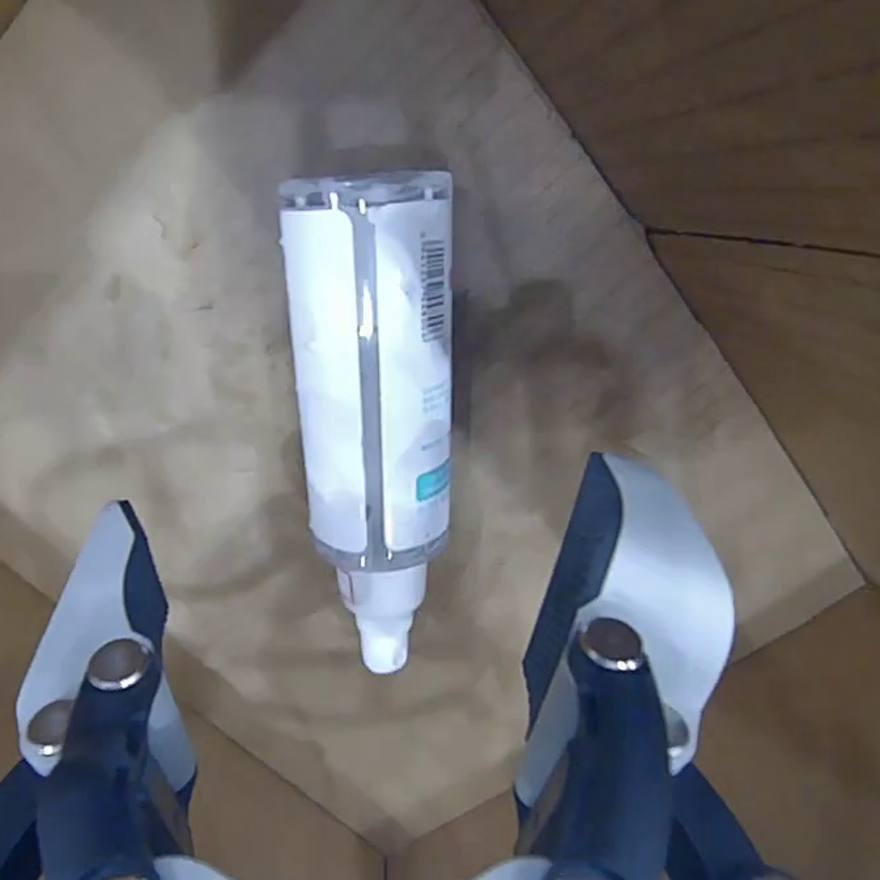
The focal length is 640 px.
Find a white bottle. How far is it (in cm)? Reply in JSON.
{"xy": [368, 249], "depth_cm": 13.8}
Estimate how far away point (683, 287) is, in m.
0.17
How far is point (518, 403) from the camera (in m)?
0.20
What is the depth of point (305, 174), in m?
0.17
